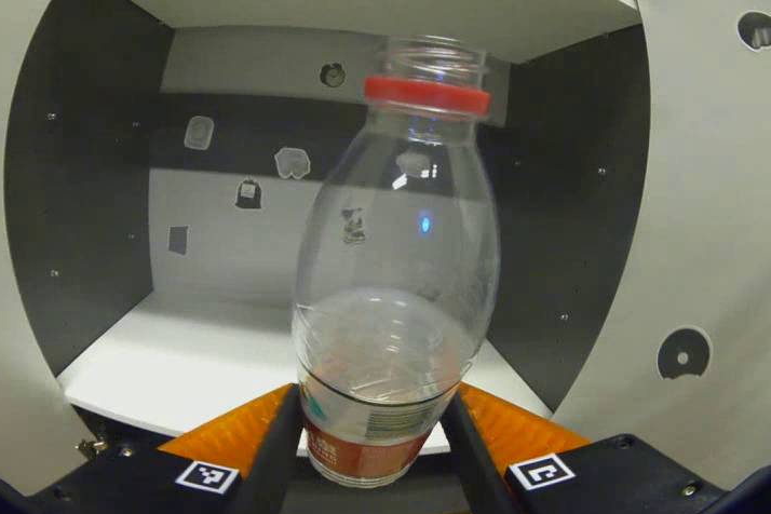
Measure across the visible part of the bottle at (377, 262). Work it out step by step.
Physical size ≈ 5.1 cm
Opposite edges: (300, 255), (497, 273)
Size in the image = √((497 - 300)² + (273 - 255)²) = 198 px
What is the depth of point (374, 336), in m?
0.081
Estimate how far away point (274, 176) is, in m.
0.442
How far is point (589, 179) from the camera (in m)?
0.279
